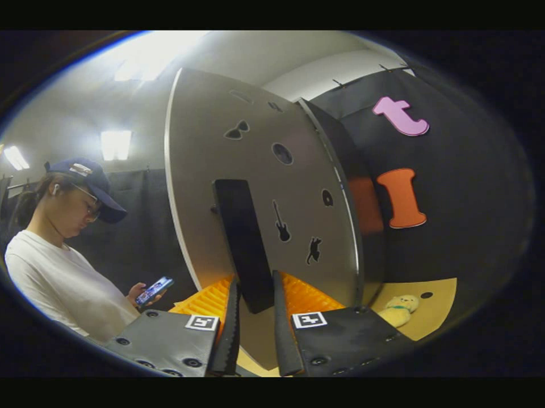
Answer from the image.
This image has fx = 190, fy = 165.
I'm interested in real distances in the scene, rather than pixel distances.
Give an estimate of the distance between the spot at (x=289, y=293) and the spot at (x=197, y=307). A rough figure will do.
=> Roughly 6 centimeters.
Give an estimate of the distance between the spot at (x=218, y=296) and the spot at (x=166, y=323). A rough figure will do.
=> Roughly 5 centimeters.
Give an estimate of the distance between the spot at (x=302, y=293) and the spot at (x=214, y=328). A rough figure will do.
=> Roughly 6 centimeters.
